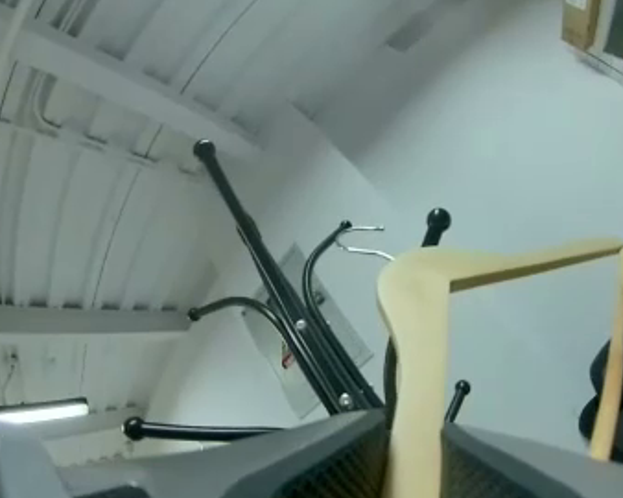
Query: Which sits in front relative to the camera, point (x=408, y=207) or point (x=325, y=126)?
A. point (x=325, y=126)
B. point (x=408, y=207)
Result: B
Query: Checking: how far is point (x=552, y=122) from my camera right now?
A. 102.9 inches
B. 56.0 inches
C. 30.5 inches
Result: C
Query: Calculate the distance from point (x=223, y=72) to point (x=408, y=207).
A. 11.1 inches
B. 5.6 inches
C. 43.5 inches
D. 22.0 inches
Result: C
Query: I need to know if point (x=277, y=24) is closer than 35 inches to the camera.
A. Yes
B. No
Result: B
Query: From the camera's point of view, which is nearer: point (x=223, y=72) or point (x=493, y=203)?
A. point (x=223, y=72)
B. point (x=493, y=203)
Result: B
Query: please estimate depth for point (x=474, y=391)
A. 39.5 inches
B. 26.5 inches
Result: B
